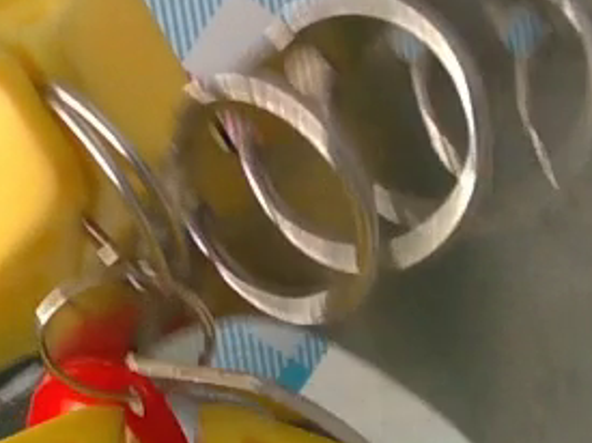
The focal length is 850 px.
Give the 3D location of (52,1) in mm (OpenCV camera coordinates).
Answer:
(-27, -25, 90)

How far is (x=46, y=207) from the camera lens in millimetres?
78

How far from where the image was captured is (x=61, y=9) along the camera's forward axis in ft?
0.275

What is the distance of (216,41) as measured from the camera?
763 mm

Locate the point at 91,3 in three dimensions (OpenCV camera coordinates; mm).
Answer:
(-22, -24, 90)

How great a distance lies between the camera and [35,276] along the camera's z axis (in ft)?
0.278

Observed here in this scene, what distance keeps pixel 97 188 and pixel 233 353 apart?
777mm

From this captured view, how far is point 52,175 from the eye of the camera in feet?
0.252

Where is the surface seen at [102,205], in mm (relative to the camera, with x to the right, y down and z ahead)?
(-19, -2, 81)

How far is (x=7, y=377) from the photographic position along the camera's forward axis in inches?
4.10

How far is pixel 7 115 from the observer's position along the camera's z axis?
76mm

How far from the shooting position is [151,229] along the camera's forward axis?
8.4 centimetres

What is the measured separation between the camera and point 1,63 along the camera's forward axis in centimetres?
7.6
